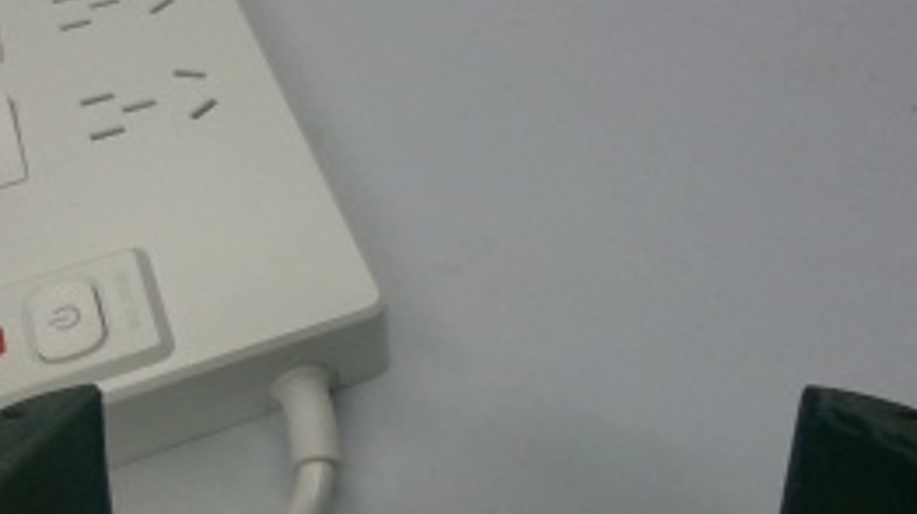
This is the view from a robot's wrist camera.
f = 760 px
Looking through the camera, the power button near (68, 326) is about 5.8 inches away.
Side to side, the width of the power button near (68, 326) is about 0.5 inches.
